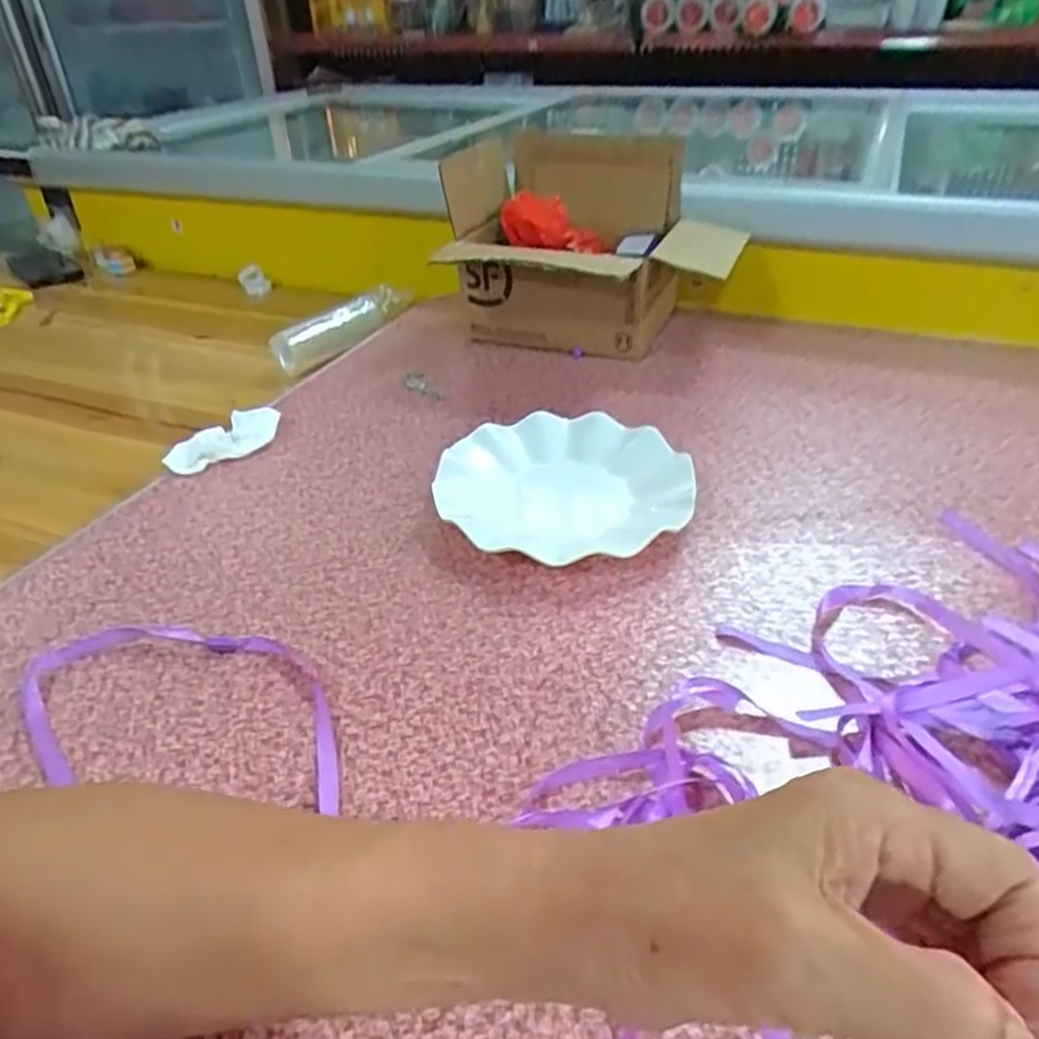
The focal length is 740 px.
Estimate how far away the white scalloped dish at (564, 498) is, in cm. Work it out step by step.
Endpoints: (431, 489), (696, 489)
Actual size ~ 19.7 cm
Size in the image = 696 - 431 = 265 px
Depth = focal length * actual size / size in the image = 740 * 19.7 / 265 = 55.0 cm
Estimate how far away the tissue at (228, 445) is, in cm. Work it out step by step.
Endpoints: (173, 473), (279, 411)
Actual size ~ 10.4 cm
Size in the image = sqrt((279 - 173)**2 + (473 - 411)**2) = 123 px
Depth = focal length * actual size / size in the image = 740 * 10.4 / 123 = 62.6 cm
